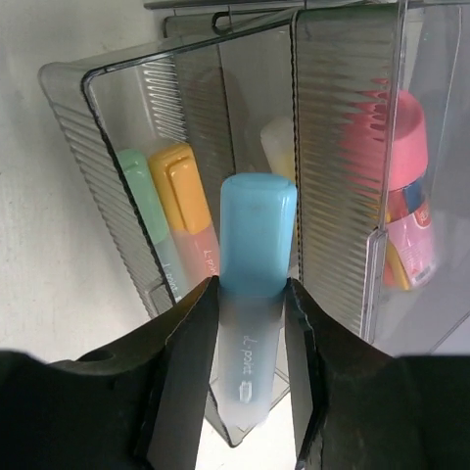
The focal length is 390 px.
1. Which direction, right or left from the camera's perspective, does the green highlighter at column 133, row 162 travel if someone pushes it directly toward the blue-capped highlighter at column 258, row 200?
Right.
2. If this image were projected onto a see-through screen, is the green highlighter at column 133, row 162 on the right or left for viewers on the projector's side?
Left.
3. Considering only the orange highlighter at column 172, row 165 and the blue-capped highlighter at column 258, row 200, is the orange highlighter at column 172, row 165 in the foreground or the background?
The background.
4. If a scanner bar swept this photo starting at its right side, which would it pass over sooner, the orange highlighter at column 172, row 165 or the blue-capped highlighter at column 258, row 200?
The blue-capped highlighter.
